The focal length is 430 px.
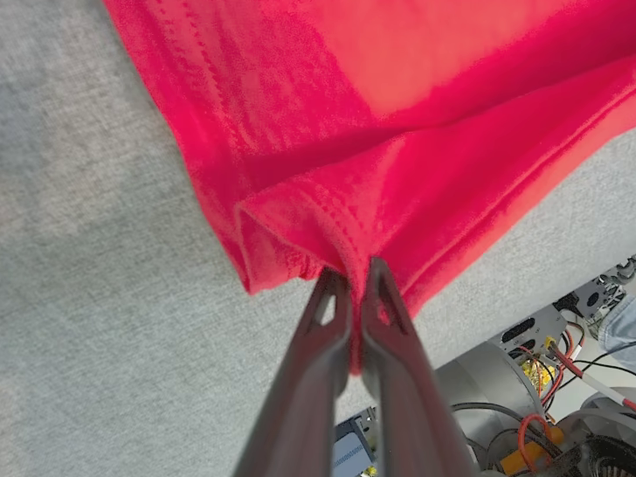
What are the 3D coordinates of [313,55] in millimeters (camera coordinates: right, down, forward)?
(-1, -52, 123)

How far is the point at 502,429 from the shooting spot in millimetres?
399

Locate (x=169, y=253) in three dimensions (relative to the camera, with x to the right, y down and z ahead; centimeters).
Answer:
(-4.5, 0.5, 13.2)

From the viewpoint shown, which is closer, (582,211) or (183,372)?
(183,372)

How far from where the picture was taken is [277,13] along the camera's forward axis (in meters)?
0.115

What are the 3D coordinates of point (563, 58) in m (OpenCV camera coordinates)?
(0.091, -0.066, 0.152)

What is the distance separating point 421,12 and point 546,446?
410 millimetres

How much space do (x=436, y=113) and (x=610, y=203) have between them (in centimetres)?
12.8

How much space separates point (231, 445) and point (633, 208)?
0.240 m

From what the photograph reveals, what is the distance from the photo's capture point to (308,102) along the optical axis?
0.419 feet

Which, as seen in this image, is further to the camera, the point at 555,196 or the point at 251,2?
the point at 555,196

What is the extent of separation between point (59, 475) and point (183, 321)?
3.27 inches

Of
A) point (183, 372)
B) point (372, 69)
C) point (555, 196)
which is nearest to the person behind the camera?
point (372, 69)

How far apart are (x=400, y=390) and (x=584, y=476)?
0.404 metres

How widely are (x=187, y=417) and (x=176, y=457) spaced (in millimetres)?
26

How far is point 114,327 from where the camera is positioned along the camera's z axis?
13.7 cm

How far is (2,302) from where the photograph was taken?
4.77 inches

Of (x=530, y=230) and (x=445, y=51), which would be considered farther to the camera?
(x=530, y=230)

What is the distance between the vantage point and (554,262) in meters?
0.217

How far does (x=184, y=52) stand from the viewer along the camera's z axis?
0.110 m

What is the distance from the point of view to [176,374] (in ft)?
0.513

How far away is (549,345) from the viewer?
680mm

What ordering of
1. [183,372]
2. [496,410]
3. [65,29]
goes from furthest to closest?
[496,410]
[183,372]
[65,29]
